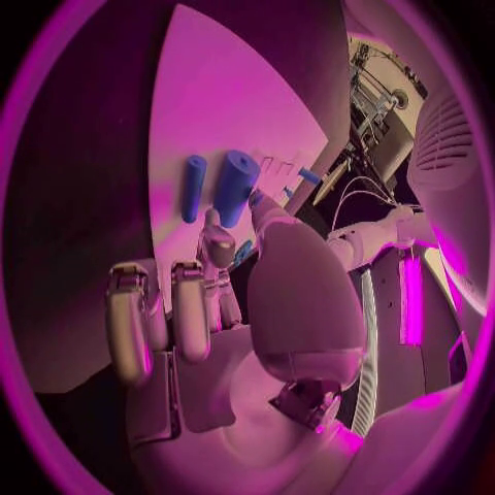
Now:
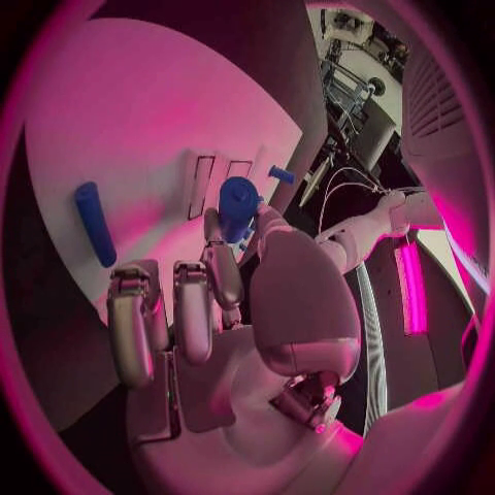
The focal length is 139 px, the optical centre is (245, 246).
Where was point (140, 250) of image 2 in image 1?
[204, 217]
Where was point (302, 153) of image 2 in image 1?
[325, 157]
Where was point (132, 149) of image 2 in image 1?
[227, 140]
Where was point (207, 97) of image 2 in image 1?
[276, 114]
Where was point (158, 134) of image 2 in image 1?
[243, 134]
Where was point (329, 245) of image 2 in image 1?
[339, 244]
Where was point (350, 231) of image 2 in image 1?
[359, 233]
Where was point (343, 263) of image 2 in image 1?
[350, 261]
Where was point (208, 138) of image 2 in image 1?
[269, 143]
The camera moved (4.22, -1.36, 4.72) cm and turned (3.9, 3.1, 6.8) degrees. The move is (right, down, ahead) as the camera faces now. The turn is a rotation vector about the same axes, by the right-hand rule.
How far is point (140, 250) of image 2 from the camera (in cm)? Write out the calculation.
Match in image 1: (204, 217)
Lens distortion: too large to triangulate
Depth ≈ 11.3 cm
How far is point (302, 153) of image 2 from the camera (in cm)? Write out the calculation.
Match in image 1: (325, 157)
Lens distortion: too large to triangulate
Depth ≈ 36.2 cm
